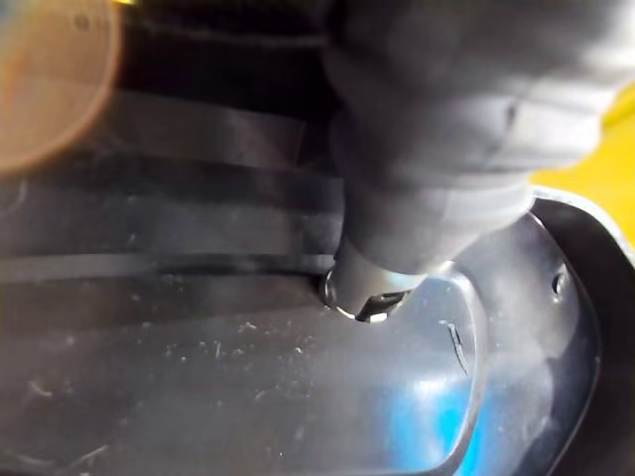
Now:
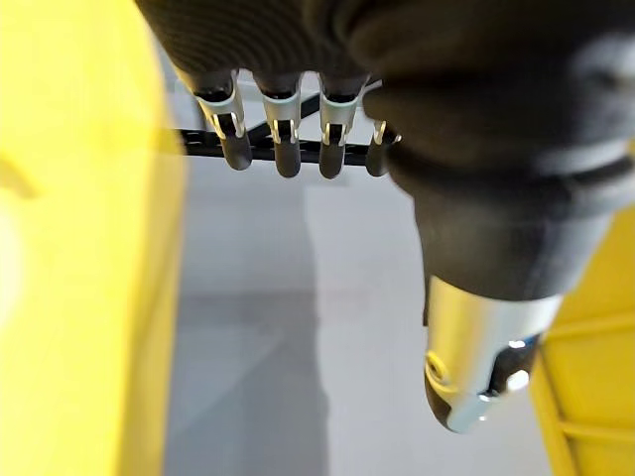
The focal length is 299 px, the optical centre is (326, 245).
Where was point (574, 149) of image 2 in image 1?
moved
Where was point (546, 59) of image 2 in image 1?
on the gripper
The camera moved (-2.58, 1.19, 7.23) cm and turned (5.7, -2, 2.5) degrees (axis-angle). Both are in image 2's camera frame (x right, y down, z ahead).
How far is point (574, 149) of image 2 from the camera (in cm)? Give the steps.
Same point in image 1: it moved, so can't triangulate
Depth by eye ≈ 5.4 cm
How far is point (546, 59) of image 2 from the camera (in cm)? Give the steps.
Same point in image 1: it moves with the camera, so can't triangulate
Depth by eye ≈ 4.7 cm
